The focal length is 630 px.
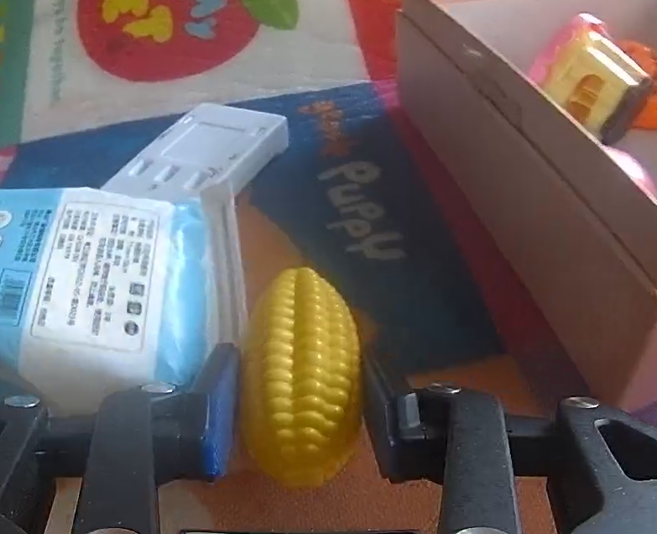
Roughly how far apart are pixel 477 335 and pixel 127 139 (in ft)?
0.673

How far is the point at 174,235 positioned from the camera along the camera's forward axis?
17.8 cm

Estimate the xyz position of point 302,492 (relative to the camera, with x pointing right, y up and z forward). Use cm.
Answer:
(-0.6, -6.1, 16.2)

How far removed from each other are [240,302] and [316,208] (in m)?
0.076

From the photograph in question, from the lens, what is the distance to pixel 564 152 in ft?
0.546

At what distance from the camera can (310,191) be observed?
0.857ft

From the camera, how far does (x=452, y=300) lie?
21.0 cm

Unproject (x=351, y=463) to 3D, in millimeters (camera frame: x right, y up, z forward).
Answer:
(7, -54, 167)

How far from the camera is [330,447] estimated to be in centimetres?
12.2

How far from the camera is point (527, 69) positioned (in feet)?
0.997

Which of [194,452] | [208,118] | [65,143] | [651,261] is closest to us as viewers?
[194,452]

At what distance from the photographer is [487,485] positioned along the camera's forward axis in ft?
0.253

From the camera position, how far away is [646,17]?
11.70 inches

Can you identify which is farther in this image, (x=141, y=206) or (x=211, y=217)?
(x=211, y=217)

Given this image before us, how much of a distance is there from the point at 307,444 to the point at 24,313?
8.8 cm

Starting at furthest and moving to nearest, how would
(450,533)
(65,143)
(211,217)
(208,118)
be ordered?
(65,143)
(208,118)
(211,217)
(450,533)

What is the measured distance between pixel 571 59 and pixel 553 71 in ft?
0.034

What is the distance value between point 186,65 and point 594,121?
0.222 meters

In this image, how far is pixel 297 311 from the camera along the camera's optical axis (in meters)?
0.138

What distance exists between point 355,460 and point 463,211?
11.6 cm

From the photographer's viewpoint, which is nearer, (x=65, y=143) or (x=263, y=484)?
(x=263, y=484)

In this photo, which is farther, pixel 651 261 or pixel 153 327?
pixel 153 327

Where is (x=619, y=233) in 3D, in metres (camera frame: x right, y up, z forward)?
(0.074, 0.007, 0.147)
